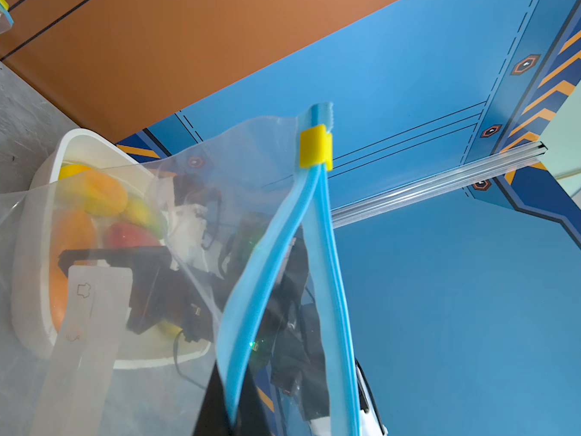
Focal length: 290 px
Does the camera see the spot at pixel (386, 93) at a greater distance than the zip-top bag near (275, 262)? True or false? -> True.
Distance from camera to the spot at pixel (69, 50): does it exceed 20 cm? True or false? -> True.
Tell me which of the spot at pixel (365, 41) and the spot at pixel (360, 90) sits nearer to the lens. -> The spot at pixel (365, 41).
